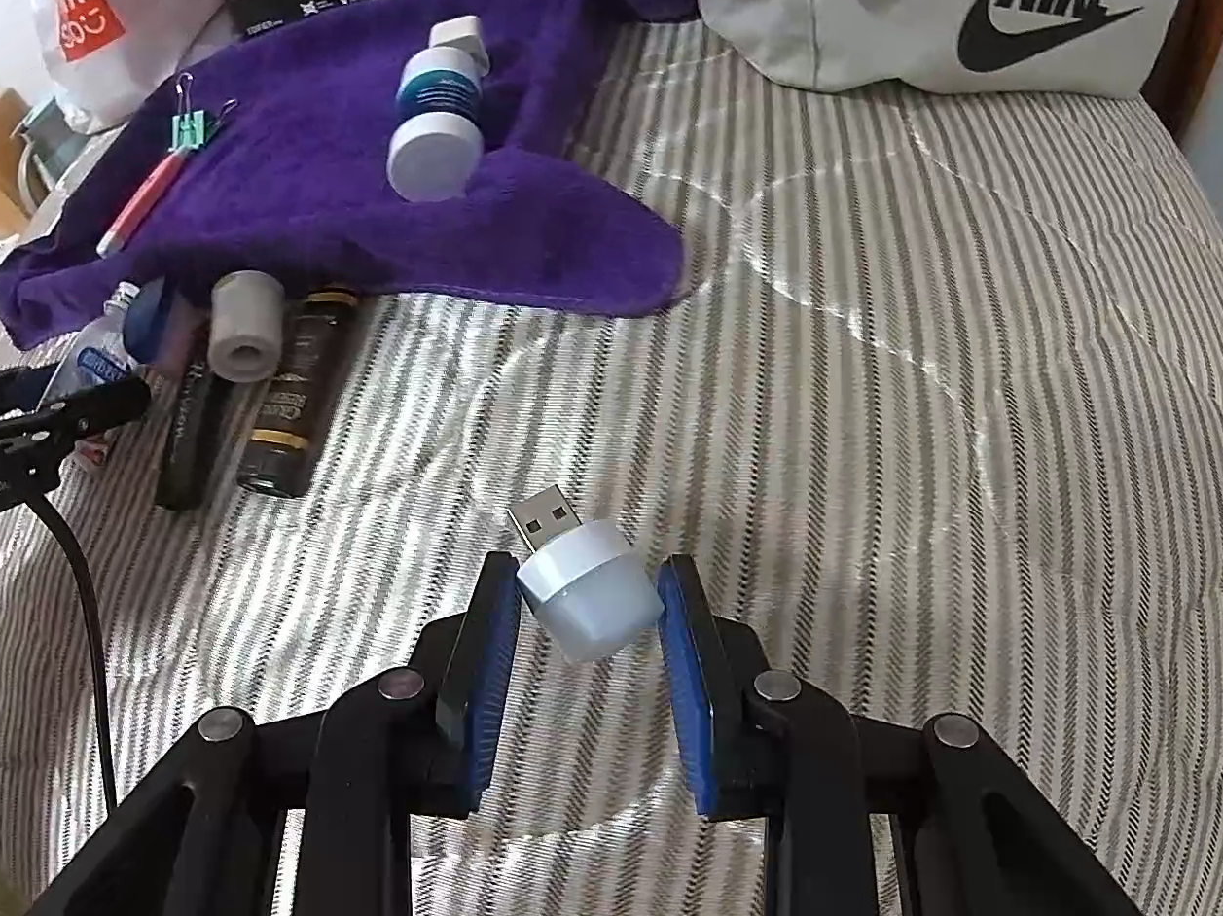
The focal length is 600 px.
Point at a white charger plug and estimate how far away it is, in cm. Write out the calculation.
Position in the image: (590, 592)
Endpoints: (525, 601), (627, 541)
Apparent size = √((627 − 525)² + (601 − 541)²) = 118 px
Real size ≈ 2.2 cm
Depth = focal length × real size ÷ apparent size = 600 × 2.2 ÷ 118 = 11.2 cm
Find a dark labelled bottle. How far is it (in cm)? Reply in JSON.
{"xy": [293, 417], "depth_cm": 17.7}
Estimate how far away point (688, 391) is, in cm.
16.9
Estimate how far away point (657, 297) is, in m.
0.178
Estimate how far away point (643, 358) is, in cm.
17.6
